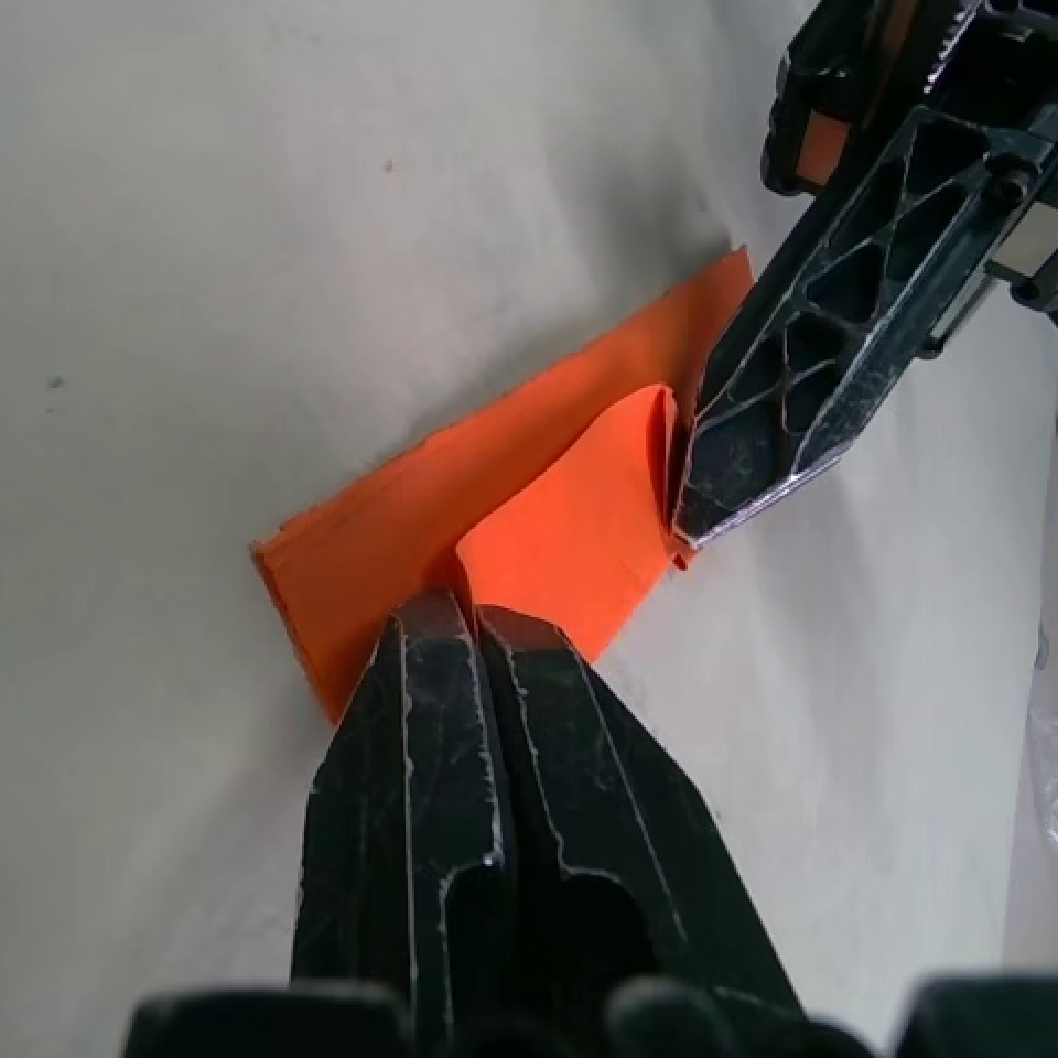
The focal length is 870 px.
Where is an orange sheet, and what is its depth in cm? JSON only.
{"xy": [545, 501], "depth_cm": 12.6}
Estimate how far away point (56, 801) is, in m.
0.081
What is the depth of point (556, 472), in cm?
13.1
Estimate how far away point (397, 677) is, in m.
0.078
